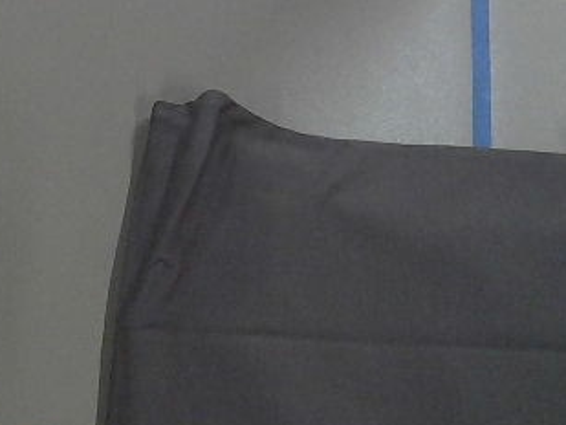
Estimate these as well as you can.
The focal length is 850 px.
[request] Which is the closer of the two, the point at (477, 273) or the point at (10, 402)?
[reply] The point at (10, 402).
